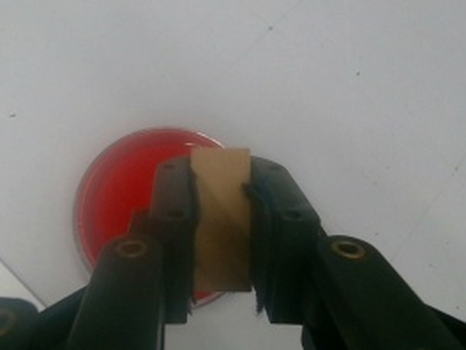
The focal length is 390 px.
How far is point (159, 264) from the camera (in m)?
0.068
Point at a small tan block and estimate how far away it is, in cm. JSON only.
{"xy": [221, 223], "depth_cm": 9.4}
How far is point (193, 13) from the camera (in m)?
0.212
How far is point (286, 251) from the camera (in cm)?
7.6
